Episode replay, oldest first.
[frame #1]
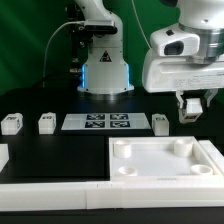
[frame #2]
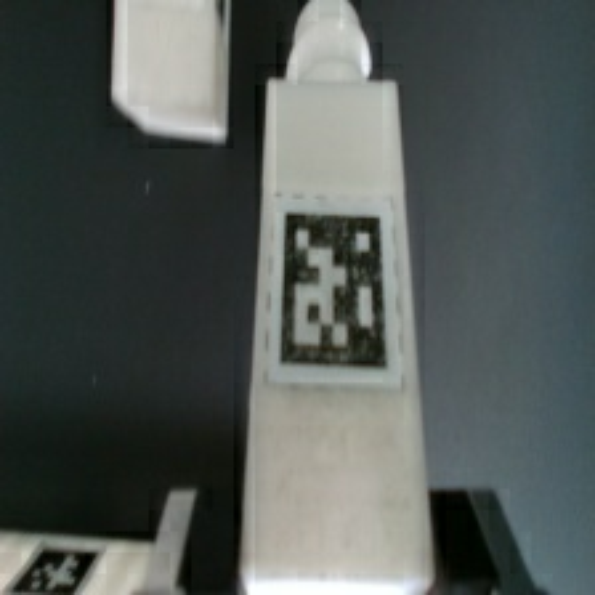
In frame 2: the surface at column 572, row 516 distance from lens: 16.9 centimetres
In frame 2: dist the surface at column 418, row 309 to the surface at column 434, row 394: 2.0 centimetres
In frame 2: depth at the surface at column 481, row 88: 16.0 centimetres
